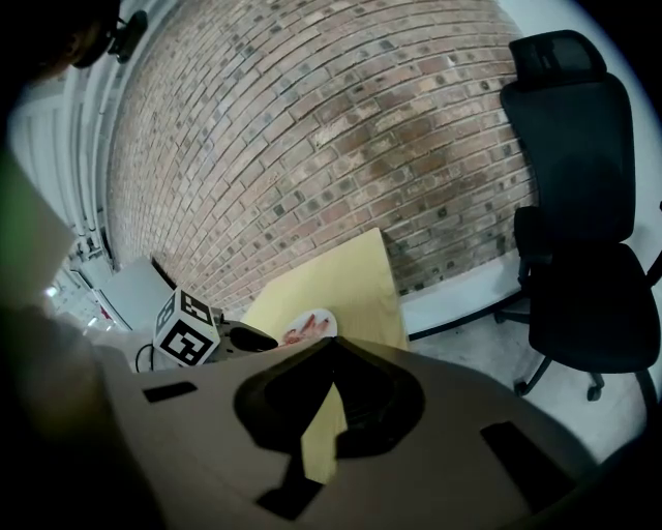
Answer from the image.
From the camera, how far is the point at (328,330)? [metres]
0.259 m, roughly.
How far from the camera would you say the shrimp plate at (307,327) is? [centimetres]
Roughly 30.1 cm.
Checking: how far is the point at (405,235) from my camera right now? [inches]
Depth: 21.8 in.
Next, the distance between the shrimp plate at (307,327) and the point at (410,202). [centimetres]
Around 50.0 cm.
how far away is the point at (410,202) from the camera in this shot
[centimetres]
About 48.8 cm from the camera.
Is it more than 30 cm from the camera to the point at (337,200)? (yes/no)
yes
